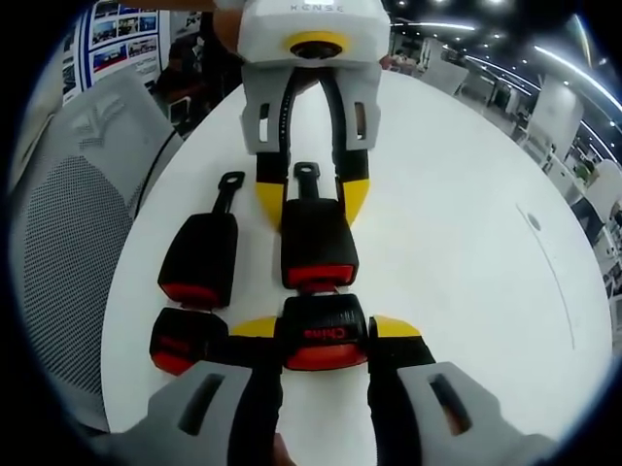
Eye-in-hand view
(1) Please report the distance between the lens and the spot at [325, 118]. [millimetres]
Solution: 330
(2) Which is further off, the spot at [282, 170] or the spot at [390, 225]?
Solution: spot at [390, 225]
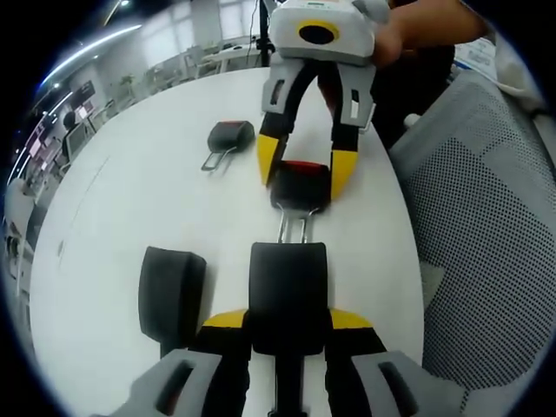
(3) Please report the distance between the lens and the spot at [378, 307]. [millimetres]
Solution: 122
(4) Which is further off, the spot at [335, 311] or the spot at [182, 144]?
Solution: spot at [182, 144]
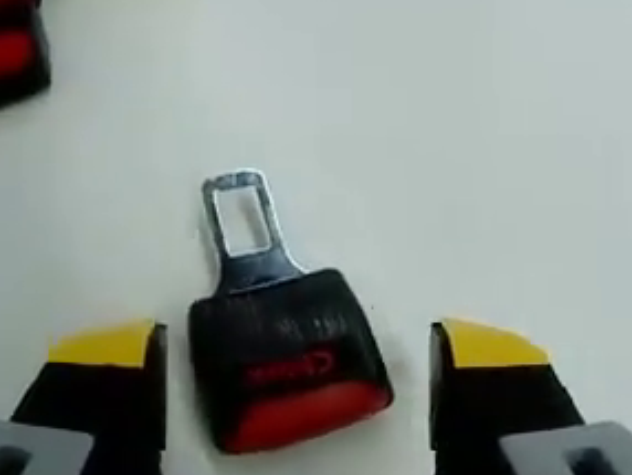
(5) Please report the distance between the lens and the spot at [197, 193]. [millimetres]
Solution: 175
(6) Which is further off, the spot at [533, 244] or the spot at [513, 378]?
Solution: spot at [533, 244]
